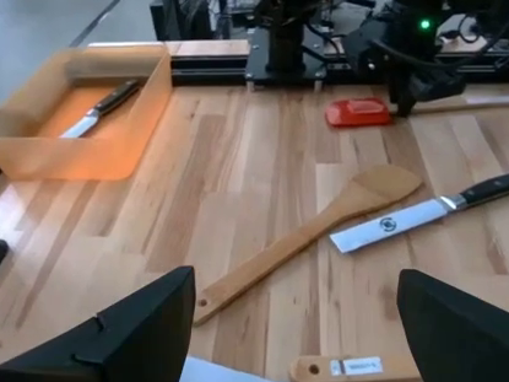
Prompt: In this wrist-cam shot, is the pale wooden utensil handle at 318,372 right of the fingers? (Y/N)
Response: Y

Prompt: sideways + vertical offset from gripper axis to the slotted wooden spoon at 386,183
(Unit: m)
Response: In the gripper's frame, pointing the fingers straight at the slotted wooden spoon at 386,183 calls for a shift of 0.135 meters right and 0.059 meters down.

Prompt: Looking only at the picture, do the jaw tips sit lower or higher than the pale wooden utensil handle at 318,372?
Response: In the picture, the jaw tips appear higher than the pale wooden utensil handle at 318,372.

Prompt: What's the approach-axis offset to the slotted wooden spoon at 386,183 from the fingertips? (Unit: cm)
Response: In the gripper's forward direction, the gap from the tips to the slotted wooden spoon at 386,183 measures 36.2 centimeters.

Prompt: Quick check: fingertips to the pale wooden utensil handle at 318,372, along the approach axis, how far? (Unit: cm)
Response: In the gripper's forward direction, the gap from the tips to the pale wooden utensil handle at 318,372 measures 15.7 centimeters.

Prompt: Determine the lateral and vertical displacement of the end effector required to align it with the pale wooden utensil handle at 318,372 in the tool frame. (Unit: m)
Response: In gripper coordinates, pointing the fingers straight at the pale wooden utensil handle at 318,372 calls for a shift of 0.033 meters right and 0.160 meters down.

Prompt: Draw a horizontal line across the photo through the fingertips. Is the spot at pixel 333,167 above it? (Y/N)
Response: Y.

